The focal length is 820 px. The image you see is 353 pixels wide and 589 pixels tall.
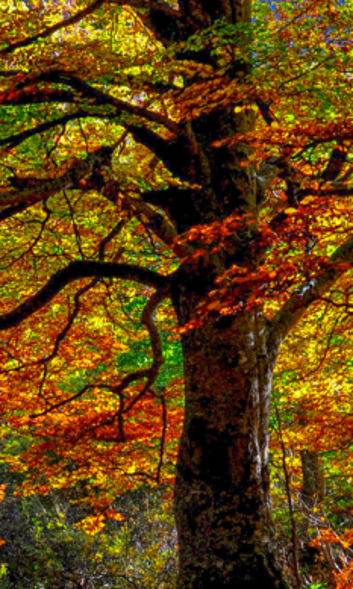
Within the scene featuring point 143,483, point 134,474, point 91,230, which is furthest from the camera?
point 143,483

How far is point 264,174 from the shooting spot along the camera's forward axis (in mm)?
8404

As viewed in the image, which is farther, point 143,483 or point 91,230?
point 143,483

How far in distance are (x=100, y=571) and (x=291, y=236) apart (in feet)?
33.9

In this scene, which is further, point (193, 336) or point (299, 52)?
point (193, 336)

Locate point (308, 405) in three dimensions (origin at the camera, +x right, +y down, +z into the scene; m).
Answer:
(1.75, 1.45, 10.95)

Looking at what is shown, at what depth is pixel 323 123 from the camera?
20.4 ft

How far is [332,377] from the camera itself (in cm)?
1099

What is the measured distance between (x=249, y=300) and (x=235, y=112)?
2.40 meters

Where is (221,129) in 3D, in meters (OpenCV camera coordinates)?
(0.43, -1.57, 7.67)

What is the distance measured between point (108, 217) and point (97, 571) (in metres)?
8.07

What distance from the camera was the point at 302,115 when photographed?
721cm

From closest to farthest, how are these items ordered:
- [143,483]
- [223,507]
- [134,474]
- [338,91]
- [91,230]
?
[338,91] < [223,507] < [91,230] < [134,474] < [143,483]

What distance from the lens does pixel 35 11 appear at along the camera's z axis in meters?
7.37

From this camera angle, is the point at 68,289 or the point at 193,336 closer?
the point at 193,336

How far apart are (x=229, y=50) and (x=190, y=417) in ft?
11.0

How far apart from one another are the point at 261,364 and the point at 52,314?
158 inches

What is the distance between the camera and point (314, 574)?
1613 centimetres

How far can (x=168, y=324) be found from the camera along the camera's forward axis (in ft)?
40.5

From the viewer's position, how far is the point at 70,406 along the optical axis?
10.9 meters

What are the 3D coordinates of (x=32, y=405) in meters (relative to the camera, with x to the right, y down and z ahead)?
(-1.80, 1.37, 10.49)

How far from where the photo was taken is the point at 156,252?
8.28m

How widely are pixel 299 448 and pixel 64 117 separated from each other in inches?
286
